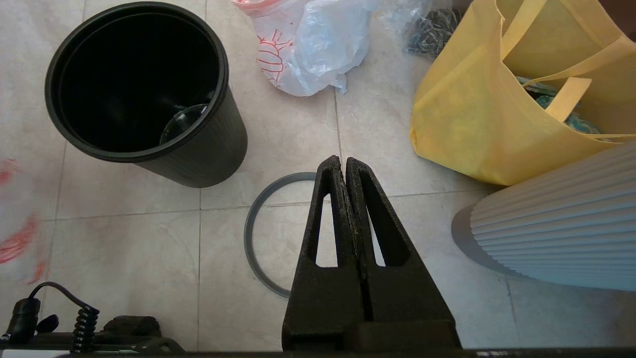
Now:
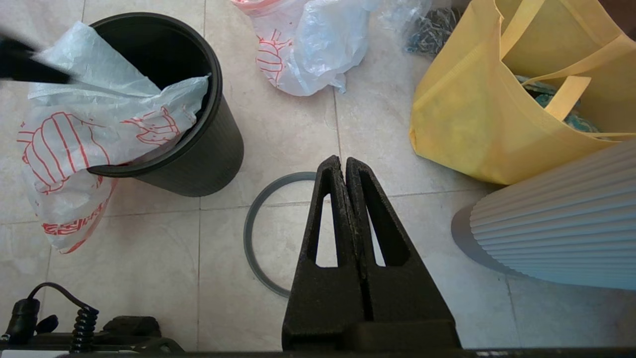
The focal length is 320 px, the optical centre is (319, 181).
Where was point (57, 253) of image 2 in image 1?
[58, 252]
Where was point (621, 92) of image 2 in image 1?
[621, 93]
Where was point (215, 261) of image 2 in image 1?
[215, 261]
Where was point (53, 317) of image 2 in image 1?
[54, 317]
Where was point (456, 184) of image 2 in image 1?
[457, 185]
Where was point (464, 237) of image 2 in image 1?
[464, 238]
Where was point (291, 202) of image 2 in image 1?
[292, 202]
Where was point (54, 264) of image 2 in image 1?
[54, 263]
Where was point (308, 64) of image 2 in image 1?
[309, 64]
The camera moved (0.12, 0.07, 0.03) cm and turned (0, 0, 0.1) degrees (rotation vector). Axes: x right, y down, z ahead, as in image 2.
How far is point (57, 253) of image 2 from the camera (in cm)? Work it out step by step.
Match in image 1: (58, 252)
Lens distortion: small
Without the rotation = (58, 252) rotated by (0, 0, -0.1) degrees = (58, 252)
Parallax in x = 58 − 57 = 1 px, too small to triangulate
Depth by eye ≈ 63.7 cm
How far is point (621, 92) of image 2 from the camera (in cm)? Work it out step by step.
Match in image 1: (621, 93)
Lens distortion: small
Without the rotation = (621, 93) rotated by (0, 0, -0.1) degrees = (621, 92)
Parallax in x = 621 − 621 = 0 px, too small to triangulate
Depth by eye ≈ 45.9 cm
